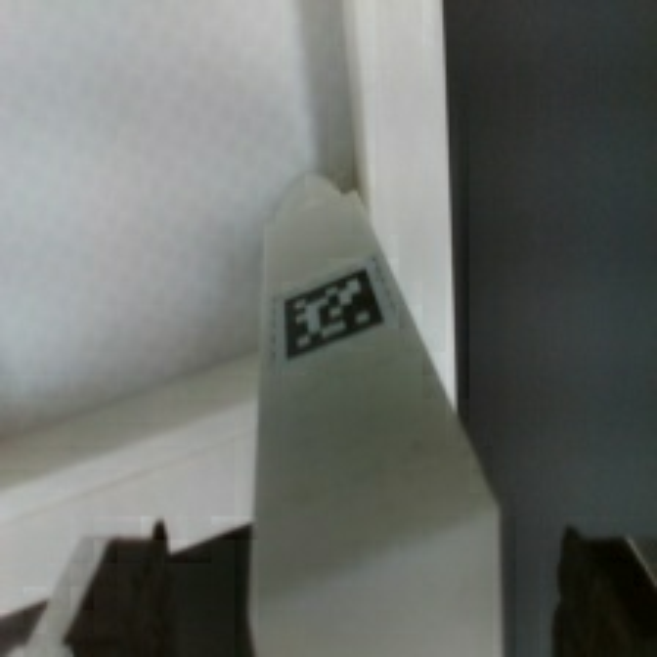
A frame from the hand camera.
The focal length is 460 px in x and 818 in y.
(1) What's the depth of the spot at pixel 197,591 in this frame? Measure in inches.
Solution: 8.1 in
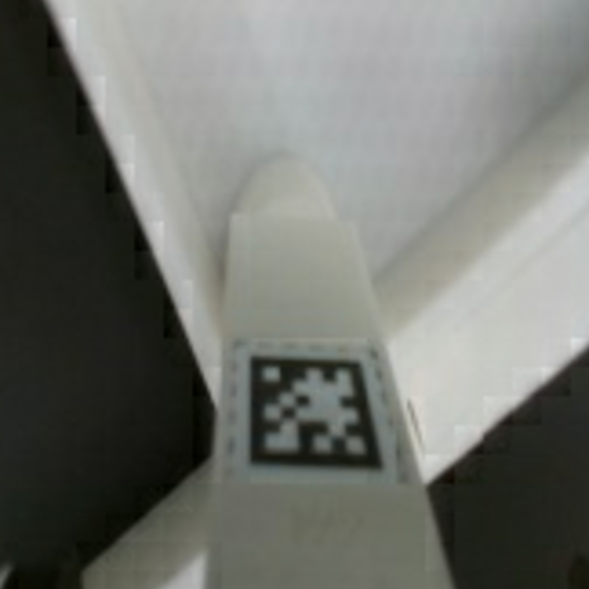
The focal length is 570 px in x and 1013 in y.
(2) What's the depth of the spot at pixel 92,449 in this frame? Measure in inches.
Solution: 7.4 in
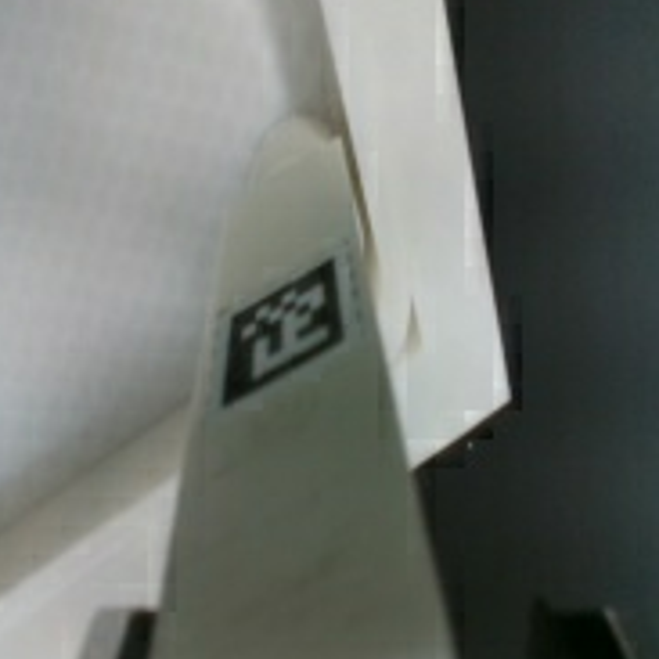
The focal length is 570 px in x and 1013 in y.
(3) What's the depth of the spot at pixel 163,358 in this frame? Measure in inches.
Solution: 7.2 in
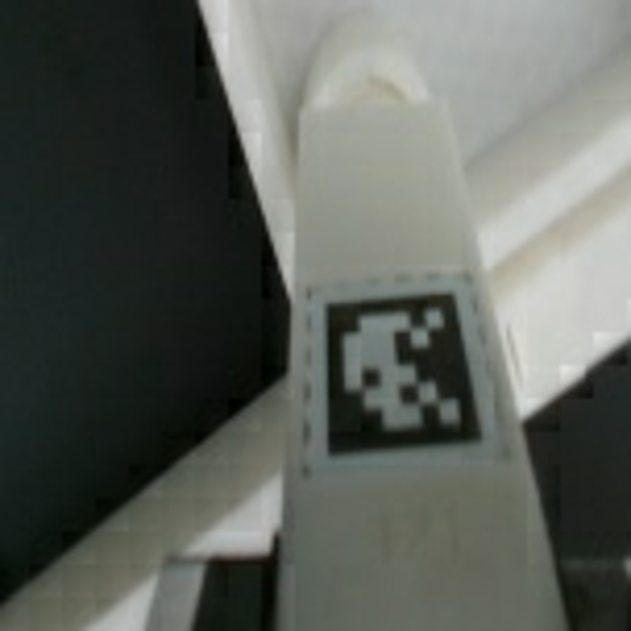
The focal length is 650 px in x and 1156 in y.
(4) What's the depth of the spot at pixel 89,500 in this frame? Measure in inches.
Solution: 8.0 in
